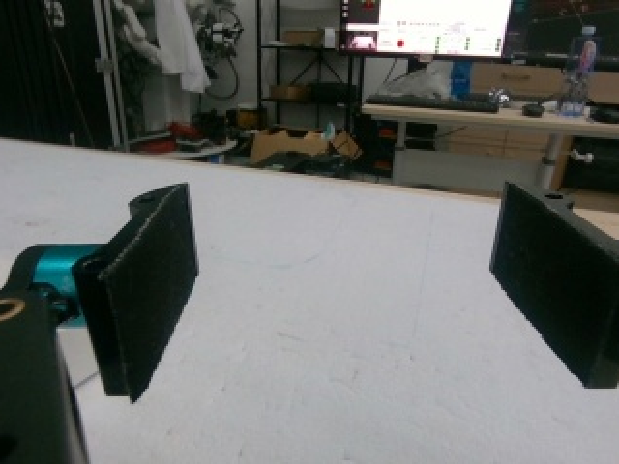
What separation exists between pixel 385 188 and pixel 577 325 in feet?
1.205

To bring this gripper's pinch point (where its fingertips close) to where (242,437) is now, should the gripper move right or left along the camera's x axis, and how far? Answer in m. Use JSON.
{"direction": "left", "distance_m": 0.035}

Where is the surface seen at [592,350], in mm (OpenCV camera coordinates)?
(55, 23, 80)

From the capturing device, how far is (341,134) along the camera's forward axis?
108.55 inches

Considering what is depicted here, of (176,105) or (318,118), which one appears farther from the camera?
(318,118)

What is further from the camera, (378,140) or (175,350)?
(378,140)

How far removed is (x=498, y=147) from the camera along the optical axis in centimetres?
218.7

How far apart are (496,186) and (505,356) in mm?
1712

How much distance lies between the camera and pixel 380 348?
0.680ft

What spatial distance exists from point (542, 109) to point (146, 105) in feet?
7.969

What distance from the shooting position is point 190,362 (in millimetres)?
194

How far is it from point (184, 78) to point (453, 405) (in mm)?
2831

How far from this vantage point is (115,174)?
461 millimetres

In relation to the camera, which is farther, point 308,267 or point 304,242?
point 304,242

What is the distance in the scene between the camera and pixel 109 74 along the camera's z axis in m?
2.224

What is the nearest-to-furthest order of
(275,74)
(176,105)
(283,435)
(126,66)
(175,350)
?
(283,435)
(175,350)
(126,66)
(176,105)
(275,74)

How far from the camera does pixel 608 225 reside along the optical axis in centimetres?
39.5

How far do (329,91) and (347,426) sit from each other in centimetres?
307.4

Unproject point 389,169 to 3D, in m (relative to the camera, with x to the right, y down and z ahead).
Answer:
(0.541, -0.424, 2.835)

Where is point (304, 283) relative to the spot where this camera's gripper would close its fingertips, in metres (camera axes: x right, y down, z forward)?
(-0.012, 0.024, 0.151)

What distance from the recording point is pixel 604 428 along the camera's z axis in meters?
0.167

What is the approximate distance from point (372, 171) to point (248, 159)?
904 mm

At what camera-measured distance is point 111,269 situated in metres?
0.072

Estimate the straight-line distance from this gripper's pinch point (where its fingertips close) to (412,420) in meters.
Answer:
0.093

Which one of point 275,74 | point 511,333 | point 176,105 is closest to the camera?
point 511,333

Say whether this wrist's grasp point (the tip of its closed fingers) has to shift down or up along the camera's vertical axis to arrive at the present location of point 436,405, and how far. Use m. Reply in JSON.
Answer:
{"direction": "down", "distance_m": 0.064}

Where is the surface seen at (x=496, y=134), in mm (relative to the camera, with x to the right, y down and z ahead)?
(969, -507, 2169)
